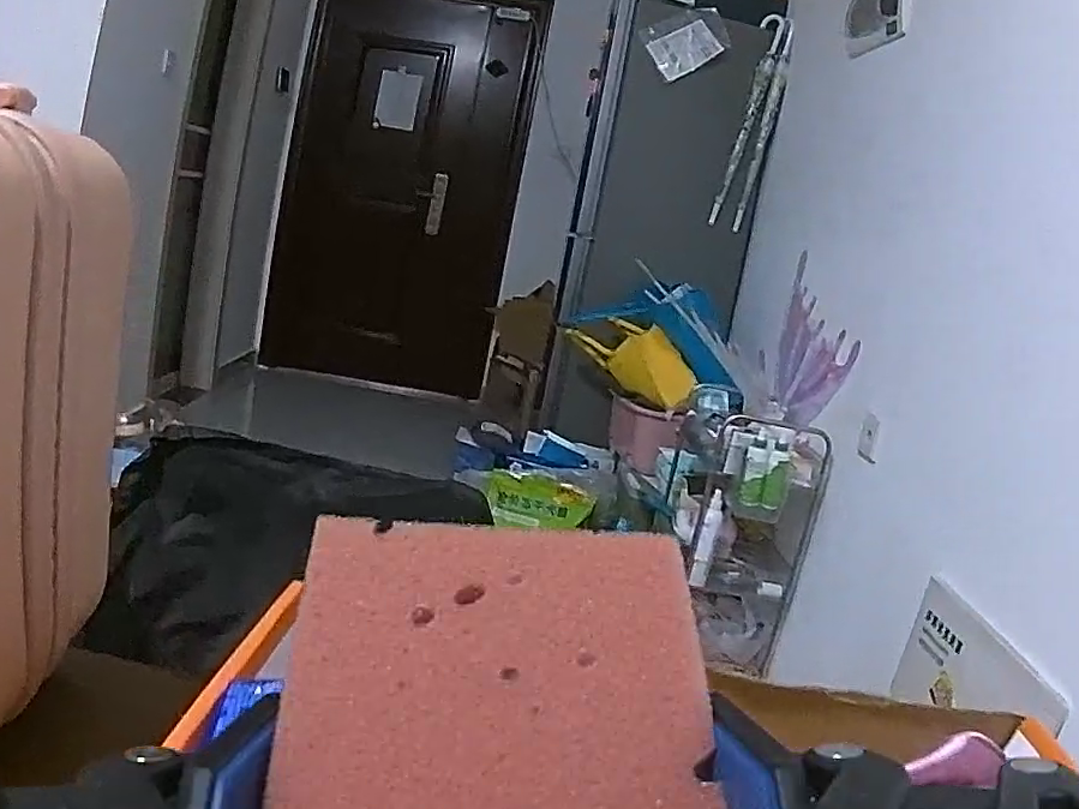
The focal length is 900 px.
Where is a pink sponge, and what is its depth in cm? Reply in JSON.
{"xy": [491, 736], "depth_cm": 13.0}
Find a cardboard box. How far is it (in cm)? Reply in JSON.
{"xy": [863, 712], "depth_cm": 34.7}
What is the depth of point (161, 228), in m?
2.981
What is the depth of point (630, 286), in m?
2.719
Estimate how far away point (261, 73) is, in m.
3.580
